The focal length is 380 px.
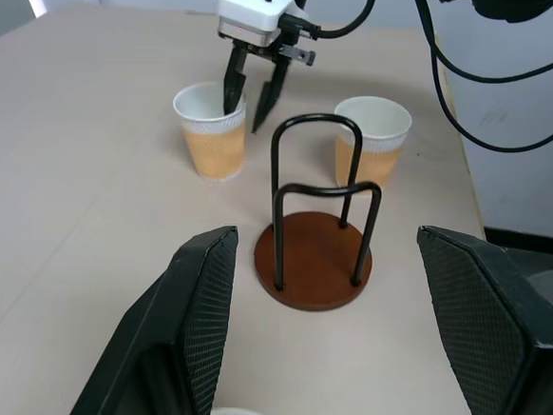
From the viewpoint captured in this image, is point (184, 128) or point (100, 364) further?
point (184, 128)

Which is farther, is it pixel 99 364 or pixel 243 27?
pixel 243 27

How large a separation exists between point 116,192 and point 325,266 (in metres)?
0.24

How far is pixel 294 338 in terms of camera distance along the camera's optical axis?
0.29 metres

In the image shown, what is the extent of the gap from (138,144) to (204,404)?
43.7cm

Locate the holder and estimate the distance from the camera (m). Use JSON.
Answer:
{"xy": [315, 258], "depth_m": 0.333}

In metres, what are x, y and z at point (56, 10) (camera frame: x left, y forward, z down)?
(0.471, 0.809, -0.421)

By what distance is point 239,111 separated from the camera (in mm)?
363

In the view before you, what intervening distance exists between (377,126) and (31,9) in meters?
0.94

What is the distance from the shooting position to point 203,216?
15.03 inches

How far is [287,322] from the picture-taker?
301mm

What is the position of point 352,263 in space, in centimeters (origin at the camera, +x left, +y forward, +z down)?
(-6.7, 32.8, 4.9)

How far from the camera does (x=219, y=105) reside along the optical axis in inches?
15.74

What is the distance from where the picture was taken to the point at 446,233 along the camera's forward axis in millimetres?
91

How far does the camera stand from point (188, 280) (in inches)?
2.81

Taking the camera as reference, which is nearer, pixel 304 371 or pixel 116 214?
pixel 304 371

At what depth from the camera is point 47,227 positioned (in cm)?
37.5

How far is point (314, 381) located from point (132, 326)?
9.25 inches
